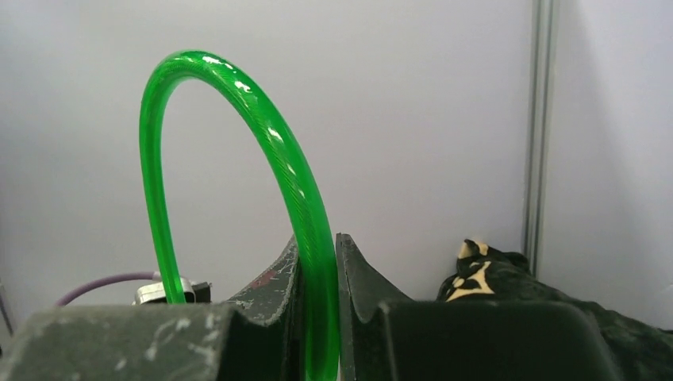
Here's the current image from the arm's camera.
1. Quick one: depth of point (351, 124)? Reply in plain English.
Approximately 24.7 inches.
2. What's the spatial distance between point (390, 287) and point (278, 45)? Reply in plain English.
About 22.1 inches.
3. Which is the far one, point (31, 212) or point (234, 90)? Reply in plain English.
Point (31, 212) is the farther one.
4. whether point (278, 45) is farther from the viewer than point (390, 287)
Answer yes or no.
Yes.
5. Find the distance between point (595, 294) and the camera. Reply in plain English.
About 26.9 inches from the camera.
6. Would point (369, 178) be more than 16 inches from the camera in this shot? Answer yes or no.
Yes.
